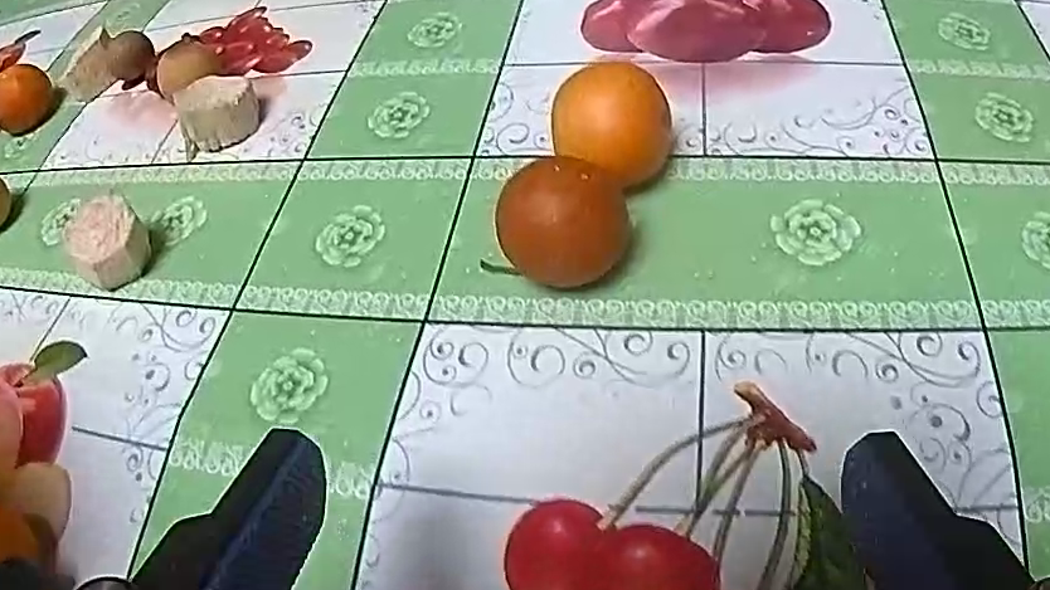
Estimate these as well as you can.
Quick one: in the image, is the small orange seen at (613, 118) down or up from the dark orange round fruit seen at (564, 232)? -> Up.
Is the dark orange round fruit seen at (564, 232) too broad to fit between fingers with a 20 millimetres opening? True or false? -> True.
